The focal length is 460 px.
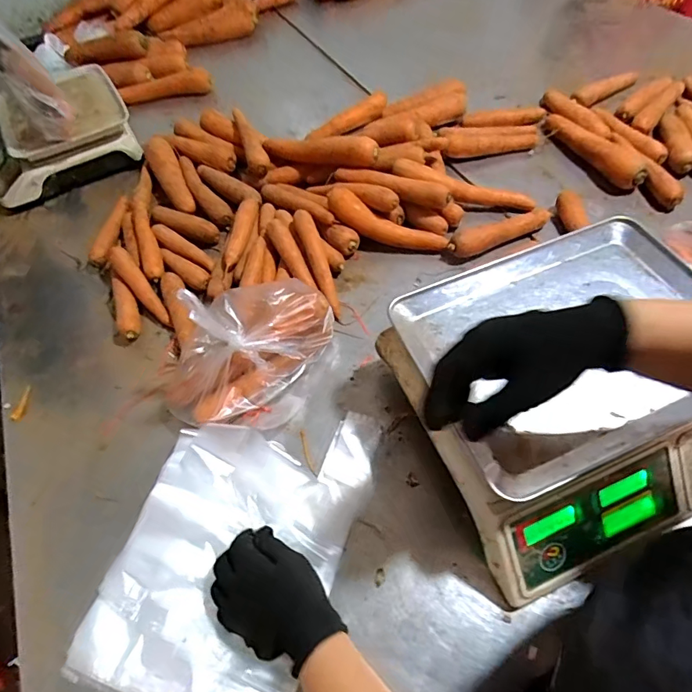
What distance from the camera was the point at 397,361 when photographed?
51.6 centimetres

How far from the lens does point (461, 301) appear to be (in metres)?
0.506

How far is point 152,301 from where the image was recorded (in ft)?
2.220

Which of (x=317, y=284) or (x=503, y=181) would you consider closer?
(x=317, y=284)

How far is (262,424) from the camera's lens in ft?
1.874

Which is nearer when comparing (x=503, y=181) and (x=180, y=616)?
(x=180, y=616)

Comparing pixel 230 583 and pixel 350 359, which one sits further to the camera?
pixel 350 359

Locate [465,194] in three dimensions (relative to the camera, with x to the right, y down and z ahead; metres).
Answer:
(0.196, -0.249, 0.748)

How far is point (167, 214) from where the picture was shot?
2.535ft

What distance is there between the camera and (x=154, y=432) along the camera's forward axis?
577 millimetres

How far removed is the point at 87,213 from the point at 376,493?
29.24 inches

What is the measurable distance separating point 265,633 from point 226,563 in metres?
0.072

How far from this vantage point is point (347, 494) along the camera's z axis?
49.9cm

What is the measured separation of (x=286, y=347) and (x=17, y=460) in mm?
355

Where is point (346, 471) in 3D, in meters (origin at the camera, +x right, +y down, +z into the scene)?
(0.001, 0.141, 0.511)

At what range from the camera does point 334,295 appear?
2.197ft

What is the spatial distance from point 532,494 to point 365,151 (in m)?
0.589

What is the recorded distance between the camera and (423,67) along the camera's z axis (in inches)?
49.38

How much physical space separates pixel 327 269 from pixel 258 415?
0.790 ft

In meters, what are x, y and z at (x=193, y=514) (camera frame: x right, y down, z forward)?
(-0.168, 0.186, 0.502)

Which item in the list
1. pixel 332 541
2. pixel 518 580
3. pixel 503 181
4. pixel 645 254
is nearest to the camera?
pixel 518 580

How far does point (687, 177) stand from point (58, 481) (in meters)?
1.029

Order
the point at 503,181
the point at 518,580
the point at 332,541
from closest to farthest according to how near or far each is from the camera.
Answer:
the point at 518,580 → the point at 332,541 → the point at 503,181
